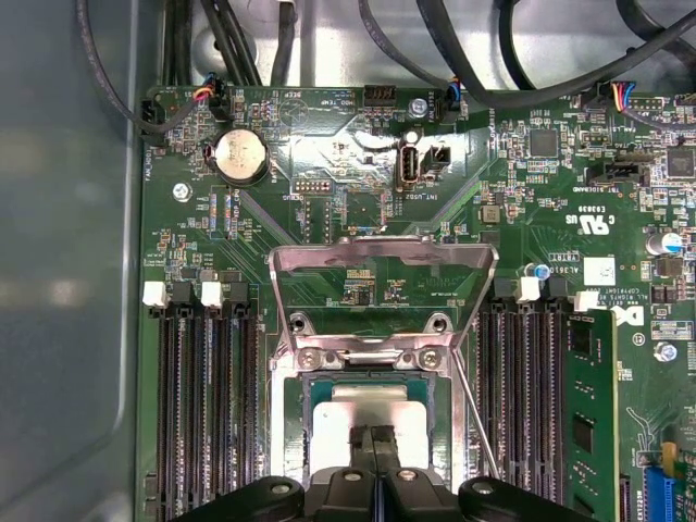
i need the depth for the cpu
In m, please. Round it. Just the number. 0.16
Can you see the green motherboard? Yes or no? Yes
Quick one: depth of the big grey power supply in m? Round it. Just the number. Not visible
